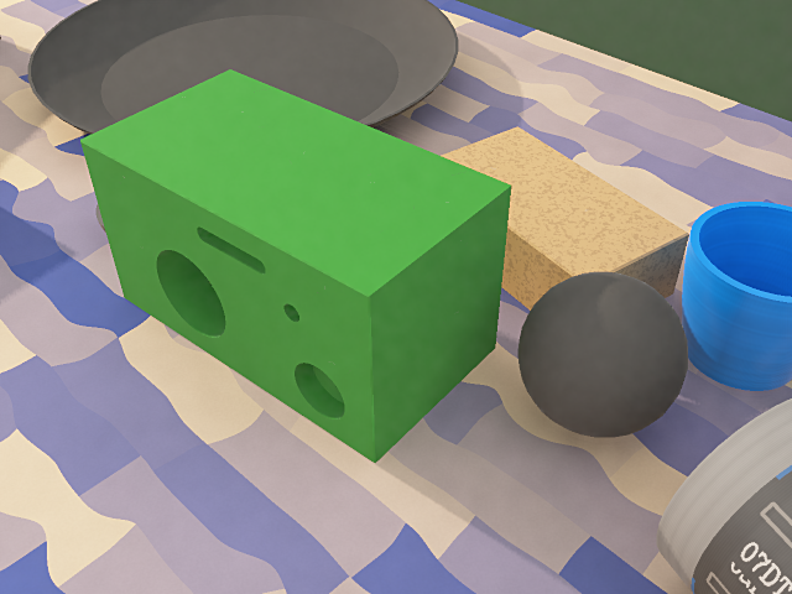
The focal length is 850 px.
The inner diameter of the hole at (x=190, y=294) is 3.8 centimeters.
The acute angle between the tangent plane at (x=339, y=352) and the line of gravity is 0 deg.
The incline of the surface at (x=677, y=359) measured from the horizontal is 64 deg.
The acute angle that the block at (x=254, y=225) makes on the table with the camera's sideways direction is 39 deg.
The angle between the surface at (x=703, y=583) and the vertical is 4 deg.
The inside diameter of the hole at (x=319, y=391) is 2.3 centimeters.
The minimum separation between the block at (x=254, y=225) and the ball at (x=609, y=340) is 1.7 centimeters.
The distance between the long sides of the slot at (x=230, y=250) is 0.6 centimeters.
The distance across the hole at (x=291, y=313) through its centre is 0.7 centimeters.
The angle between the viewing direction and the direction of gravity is 49 deg.
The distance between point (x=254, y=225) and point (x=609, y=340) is 11.7 centimeters.
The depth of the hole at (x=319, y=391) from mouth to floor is 0.9 centimeters.
